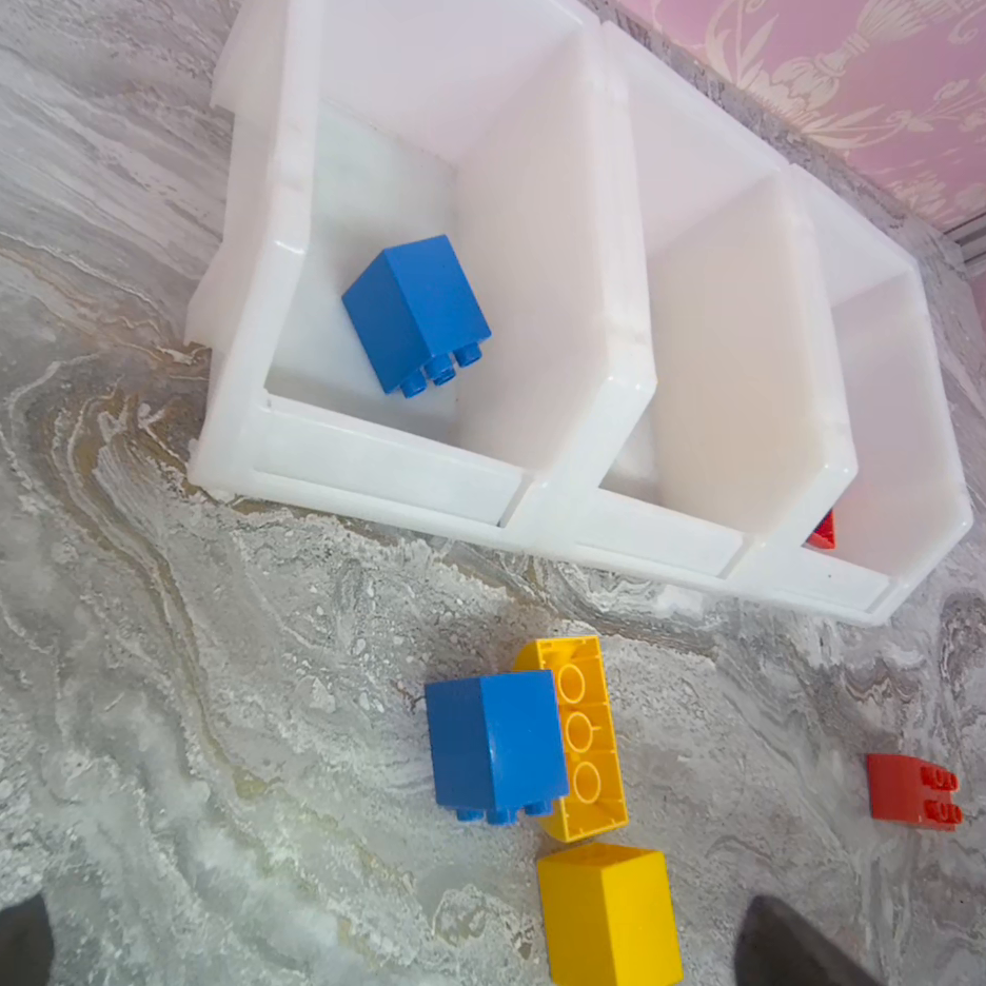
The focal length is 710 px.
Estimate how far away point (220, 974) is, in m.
0.194
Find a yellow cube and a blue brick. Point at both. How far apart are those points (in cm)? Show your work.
Yellow cube: pixel (608, 909), depth ≈ 23.0 cm
Blue brick: pixel (496, 730), depth ≈ 22.3 cm
Difference in the image plane ≈ 6.8 cm
Depth difference = 23.0 - 22.3 = 0.7 cm
Straight-line distance = sqrt(difference in the image plane^2 + depth difference^2) = sqrt(6.8^2 + 0.7^2) = 6.8 cm
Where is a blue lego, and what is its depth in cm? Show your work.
Pixel: (418, 321)
Edges: (361, 341), (472, 290)
Size in the image = sqrt((472 - 361)^2 + (341 - 290)^2) = 122 px
Real size ≈ 4.3 cm
Distance from the camera = focal length * real size / size in the image = 710 * 4.3 / 122 = 25.0 cm
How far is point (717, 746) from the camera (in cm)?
32.6
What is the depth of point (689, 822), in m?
0.306
